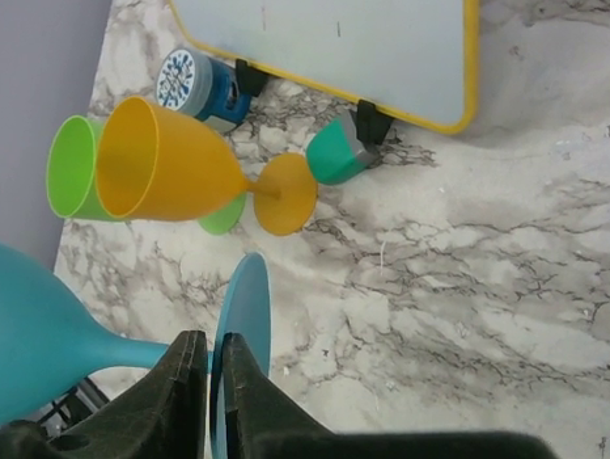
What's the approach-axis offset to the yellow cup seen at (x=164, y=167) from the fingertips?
The yellow cup seen at (x=164, y=167): 7.3 in.
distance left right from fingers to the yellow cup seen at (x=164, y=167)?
1.5 in to the left, more or less.
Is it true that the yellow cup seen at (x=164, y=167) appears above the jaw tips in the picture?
Yes.
